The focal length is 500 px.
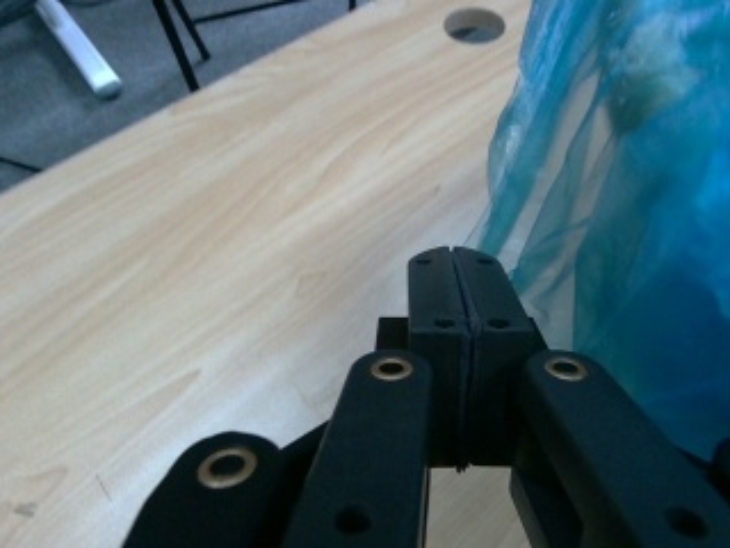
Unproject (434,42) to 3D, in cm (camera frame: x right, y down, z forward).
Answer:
(5.6, -18.4, 38.8)

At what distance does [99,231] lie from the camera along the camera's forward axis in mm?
318

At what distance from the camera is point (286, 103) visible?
1.197ft

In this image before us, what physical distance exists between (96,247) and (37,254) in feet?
0.117

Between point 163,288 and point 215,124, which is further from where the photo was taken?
point 215,124

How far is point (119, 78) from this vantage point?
4.532 feet

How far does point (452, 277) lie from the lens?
108mm

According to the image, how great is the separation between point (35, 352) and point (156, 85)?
4.134 ft

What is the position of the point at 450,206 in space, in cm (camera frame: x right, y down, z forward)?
(5.3, -4.1, 30.3)

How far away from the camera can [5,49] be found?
1493 millimetres

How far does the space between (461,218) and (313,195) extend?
94 mm

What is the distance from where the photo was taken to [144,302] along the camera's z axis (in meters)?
0.288

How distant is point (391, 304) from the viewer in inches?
10.70

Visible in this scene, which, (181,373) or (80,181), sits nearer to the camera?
(181,373)

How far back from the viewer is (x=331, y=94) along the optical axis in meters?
0.366

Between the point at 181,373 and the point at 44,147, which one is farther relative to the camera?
the point at 44,147

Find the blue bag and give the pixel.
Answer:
(717,229)

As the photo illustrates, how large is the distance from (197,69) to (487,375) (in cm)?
148.2
